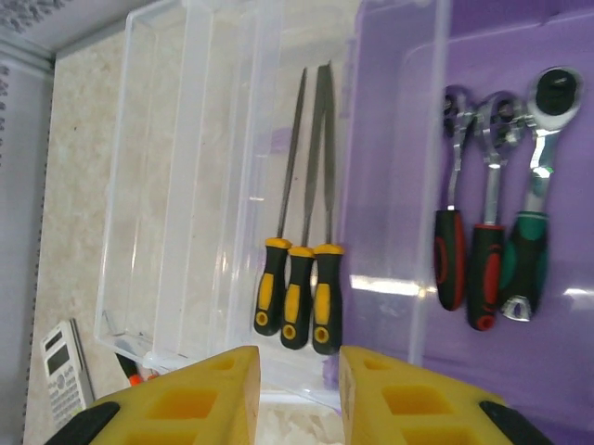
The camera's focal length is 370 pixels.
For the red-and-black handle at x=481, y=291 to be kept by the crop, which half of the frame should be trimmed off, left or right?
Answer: Left
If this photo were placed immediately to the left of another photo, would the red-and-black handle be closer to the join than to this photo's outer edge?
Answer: Yes
